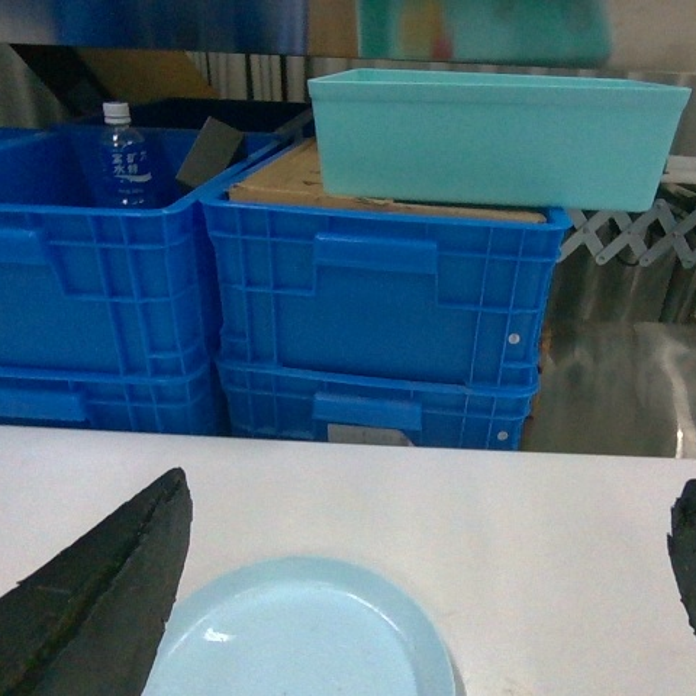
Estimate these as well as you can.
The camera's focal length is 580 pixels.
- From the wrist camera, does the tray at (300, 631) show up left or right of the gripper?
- Aligning the TCP with the tray at (300, 631) requires a shift to the left.
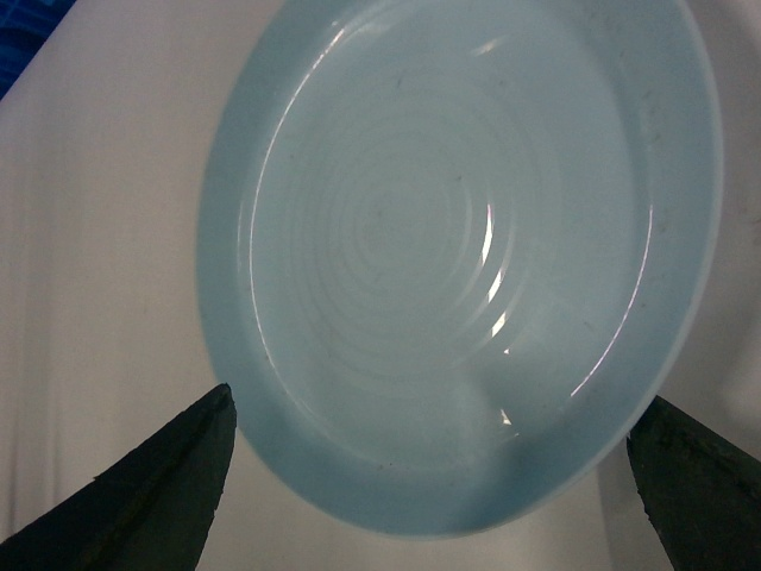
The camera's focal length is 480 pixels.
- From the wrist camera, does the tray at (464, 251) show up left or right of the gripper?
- Aligning the TCP with the tray at (464, 251) requires a shift to the right.
